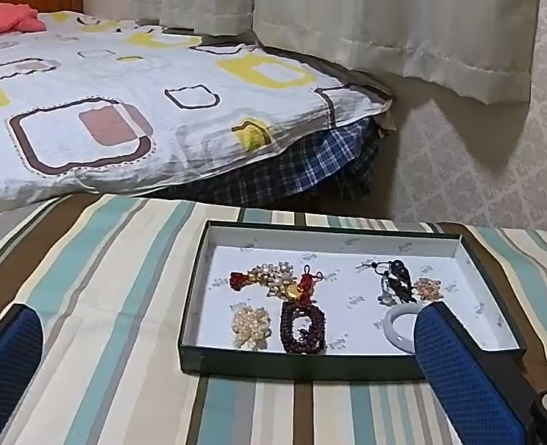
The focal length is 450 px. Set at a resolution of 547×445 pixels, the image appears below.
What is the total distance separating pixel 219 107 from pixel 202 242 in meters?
0.526

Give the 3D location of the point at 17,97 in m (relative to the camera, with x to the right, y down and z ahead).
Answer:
(-0.566, -0.271, 0.861)

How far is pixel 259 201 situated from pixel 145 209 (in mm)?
418

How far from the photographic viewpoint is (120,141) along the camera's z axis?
0.794 meters

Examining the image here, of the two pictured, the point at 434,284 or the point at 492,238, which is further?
the point at 492,238

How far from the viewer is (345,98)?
1107 mm

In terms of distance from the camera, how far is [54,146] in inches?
28.35

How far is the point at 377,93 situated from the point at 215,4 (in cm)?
62.5

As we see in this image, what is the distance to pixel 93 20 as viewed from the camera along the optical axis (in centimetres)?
205.4

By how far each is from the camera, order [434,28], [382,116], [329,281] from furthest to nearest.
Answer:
1. [382,116]
2. [434,28]
3. [329,281]

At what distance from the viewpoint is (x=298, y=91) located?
3.541 ft

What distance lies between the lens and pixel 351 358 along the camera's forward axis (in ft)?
1.225

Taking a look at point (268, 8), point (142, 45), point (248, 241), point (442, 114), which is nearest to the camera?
point (248, 241)

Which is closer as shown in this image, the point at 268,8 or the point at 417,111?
the point at 417,111

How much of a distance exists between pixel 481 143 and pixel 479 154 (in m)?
0.027

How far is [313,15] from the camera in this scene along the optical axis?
1.170 m

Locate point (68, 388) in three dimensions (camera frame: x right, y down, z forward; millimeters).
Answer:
(-174, 149, 347)

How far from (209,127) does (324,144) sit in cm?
29.7

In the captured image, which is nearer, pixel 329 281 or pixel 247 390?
pixel 247 390

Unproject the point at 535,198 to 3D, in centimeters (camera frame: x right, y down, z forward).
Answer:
(65.1, -4.5, 98.6)

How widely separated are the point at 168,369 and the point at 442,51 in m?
0.952

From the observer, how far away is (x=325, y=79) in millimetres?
1175

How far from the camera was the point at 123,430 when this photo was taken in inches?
12.70
